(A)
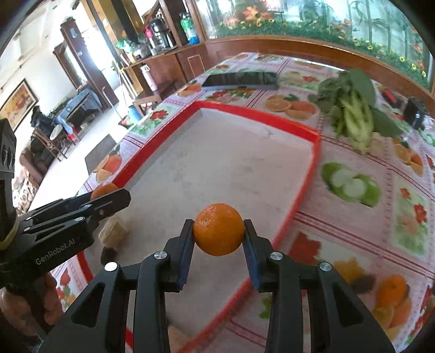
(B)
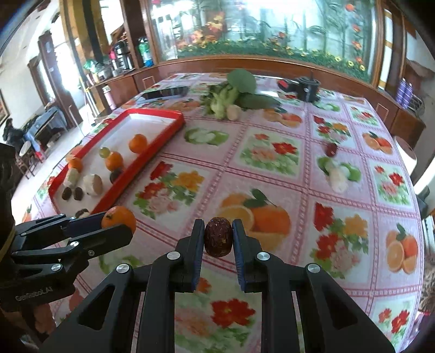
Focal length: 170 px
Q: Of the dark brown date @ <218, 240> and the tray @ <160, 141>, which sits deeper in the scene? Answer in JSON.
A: {"result": "tray"}
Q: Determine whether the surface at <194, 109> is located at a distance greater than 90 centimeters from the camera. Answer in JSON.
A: {"result": false}
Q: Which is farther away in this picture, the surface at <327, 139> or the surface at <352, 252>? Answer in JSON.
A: {"result": "surface at <327, 139>"}
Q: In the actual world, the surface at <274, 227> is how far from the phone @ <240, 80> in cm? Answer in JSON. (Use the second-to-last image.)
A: {"result_cm": 30.4}
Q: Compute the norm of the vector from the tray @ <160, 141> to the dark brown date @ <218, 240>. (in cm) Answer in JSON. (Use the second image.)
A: {"result_cm": 22.0}
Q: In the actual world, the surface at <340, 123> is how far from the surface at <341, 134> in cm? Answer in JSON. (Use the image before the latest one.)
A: {"result_cm": 1.6}
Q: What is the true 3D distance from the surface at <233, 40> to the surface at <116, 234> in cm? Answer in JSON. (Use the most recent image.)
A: {"result_cm": 137.7}
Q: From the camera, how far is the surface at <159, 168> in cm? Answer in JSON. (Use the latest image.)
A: {"result_cm": 25.7}
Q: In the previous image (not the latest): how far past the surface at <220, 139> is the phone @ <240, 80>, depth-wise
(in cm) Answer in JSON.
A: {"result_cm": 8.0}
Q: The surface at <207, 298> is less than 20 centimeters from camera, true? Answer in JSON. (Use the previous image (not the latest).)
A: {"result": true}
